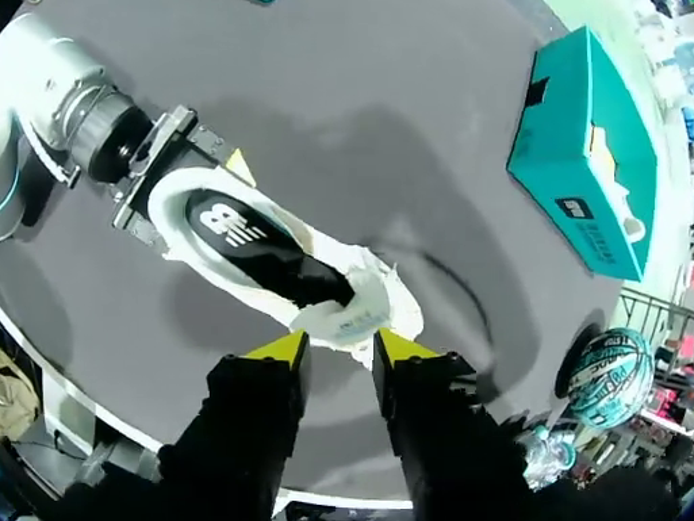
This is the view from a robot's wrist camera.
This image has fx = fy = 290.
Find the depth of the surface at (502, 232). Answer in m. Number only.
0.37
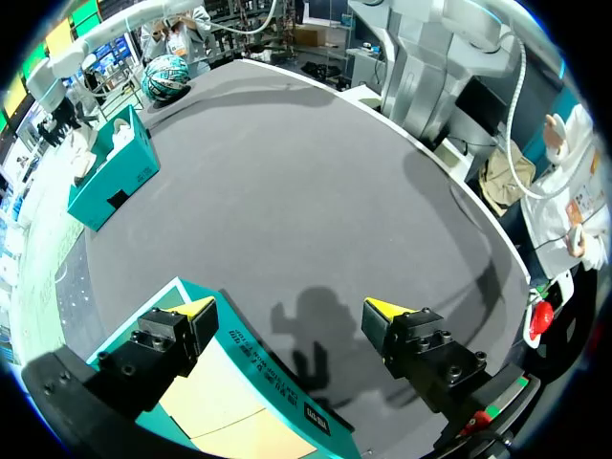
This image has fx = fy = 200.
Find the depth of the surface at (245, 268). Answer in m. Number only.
0.35
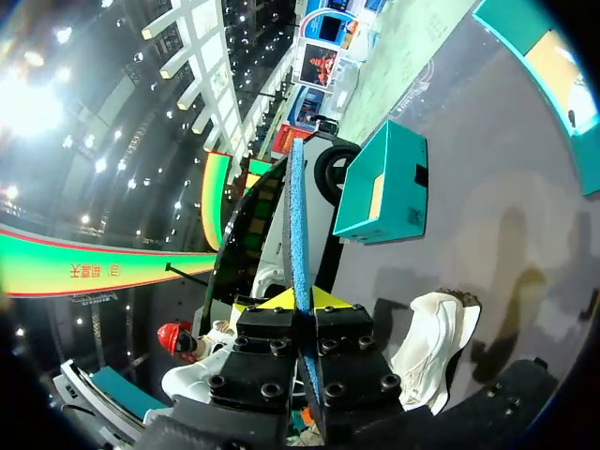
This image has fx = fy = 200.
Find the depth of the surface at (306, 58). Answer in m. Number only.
5.48
